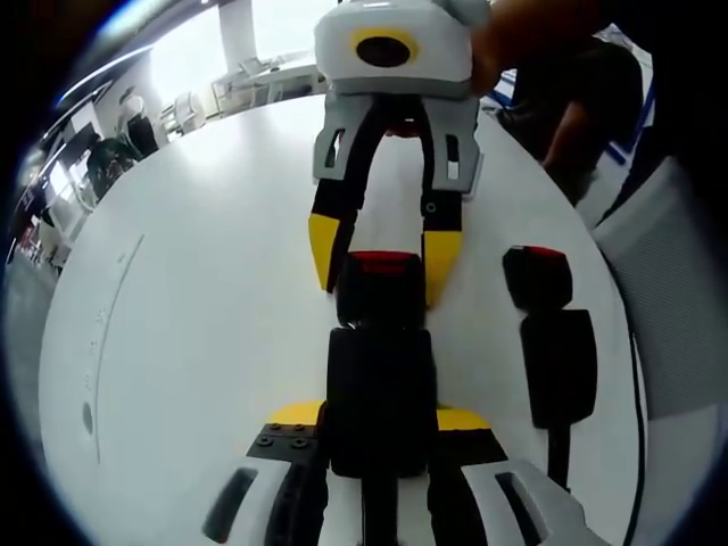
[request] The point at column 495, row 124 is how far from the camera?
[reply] Approx. 33.8 cm.
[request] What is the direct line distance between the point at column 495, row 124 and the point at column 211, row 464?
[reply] Approx. 59.6 cm.
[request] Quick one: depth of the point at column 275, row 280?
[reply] Approx. 16.2 cm.
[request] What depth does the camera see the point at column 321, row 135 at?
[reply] Approx. 12.3 cm.
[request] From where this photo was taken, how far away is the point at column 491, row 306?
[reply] Approx. 15.2 cm.
